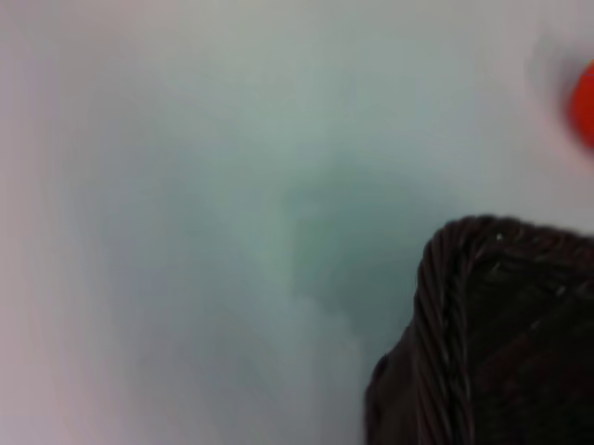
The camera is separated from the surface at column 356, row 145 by 33.9 centimetres.
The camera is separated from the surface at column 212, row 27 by 34.6 centimetres.
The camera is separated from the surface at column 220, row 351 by 26.8 centimetres.
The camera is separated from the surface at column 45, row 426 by 23.6 centimetres.
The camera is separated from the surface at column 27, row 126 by 28.9 centimetres.
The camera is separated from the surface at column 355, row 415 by 27.1 centimetres.
